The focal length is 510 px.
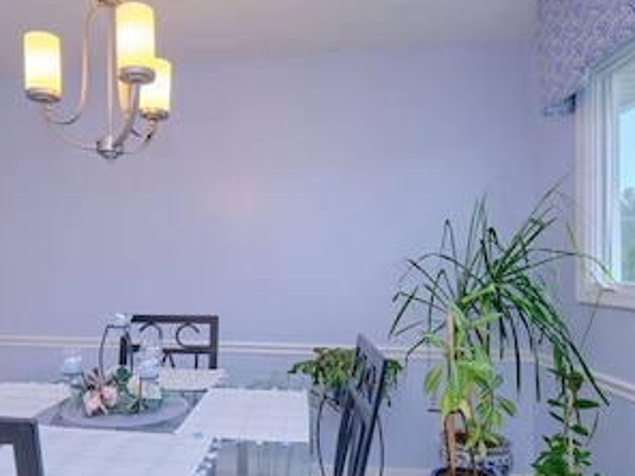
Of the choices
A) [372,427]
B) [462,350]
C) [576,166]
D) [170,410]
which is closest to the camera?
[372,427]

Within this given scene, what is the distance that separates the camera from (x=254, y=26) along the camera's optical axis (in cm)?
263

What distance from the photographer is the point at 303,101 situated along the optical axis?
3.01 m

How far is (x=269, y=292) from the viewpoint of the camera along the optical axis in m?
2.93

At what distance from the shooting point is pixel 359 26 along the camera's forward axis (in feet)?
8.97

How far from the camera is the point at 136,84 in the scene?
1.43 m

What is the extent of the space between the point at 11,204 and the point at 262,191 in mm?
1593

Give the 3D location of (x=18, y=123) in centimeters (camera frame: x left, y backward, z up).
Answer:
(191, -296, 73)

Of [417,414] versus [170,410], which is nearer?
[170,410]

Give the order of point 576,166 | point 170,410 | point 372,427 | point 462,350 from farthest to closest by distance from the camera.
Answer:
1. point 576,166
2. point 462,350
3. point 170,410
4. point 372,427

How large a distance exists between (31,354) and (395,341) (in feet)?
7.23

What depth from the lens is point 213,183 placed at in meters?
2.96

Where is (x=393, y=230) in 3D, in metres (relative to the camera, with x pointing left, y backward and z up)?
(-0.38, -2.98, 0.03)

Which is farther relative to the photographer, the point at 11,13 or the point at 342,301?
the point at 342,301

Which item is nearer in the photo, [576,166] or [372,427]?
[372,427]

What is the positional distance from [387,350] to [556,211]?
42.5 inches

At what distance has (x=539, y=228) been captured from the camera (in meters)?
2.59

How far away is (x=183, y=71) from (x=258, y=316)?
150 centimetres

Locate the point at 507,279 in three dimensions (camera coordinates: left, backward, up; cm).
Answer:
(-76, -236, -19)

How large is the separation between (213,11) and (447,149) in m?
1.44

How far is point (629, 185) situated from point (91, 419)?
2.26m

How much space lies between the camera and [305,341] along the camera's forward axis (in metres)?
2.92

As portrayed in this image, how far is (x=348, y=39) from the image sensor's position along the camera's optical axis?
2.87 meters
